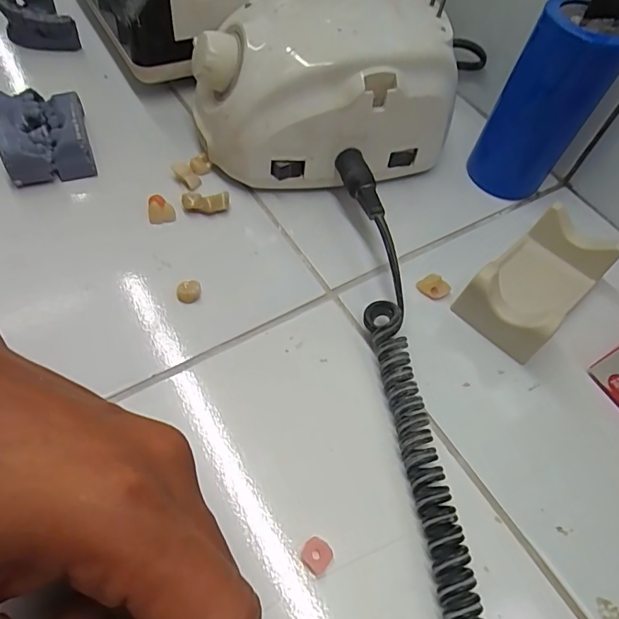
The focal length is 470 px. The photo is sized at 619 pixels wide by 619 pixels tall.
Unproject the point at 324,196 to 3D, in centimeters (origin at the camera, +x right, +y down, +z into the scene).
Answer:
(0.9, -6.9, 28.9)

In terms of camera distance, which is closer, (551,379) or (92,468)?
(92,468)

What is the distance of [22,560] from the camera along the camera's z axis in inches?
4.61

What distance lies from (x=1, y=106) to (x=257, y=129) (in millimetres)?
140

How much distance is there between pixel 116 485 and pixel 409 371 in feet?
0.448

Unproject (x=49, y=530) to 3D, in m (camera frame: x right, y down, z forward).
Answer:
(-0.063, 0.053, 0.114)

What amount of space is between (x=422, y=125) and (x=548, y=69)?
6.9 centimetres

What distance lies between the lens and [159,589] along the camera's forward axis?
118 millimetres

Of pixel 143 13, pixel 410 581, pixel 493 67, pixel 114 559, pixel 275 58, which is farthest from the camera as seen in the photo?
pixel 493 67

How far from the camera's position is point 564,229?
10.23 inches

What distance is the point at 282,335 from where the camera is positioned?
0.235m

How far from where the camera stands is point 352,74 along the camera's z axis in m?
0.239

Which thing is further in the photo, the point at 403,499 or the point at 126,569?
the point at 403,499

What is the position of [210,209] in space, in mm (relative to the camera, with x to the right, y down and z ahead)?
(-56, -57, 268)

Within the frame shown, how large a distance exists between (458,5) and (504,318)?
11.12 inches

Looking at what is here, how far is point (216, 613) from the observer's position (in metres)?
0.122

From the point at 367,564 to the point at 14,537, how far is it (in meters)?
0.125

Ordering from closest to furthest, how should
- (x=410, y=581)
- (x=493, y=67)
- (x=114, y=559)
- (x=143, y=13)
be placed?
(x=114, y=559) → (x=410, y=581) → (x=143, y=13) → (x=493, y=67)

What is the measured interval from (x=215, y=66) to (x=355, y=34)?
73 millimetres

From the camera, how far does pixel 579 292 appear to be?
10.21 inches

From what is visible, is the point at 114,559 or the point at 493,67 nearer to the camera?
the point at 114,559

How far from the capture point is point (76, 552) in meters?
0.114

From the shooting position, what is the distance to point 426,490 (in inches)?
7.48
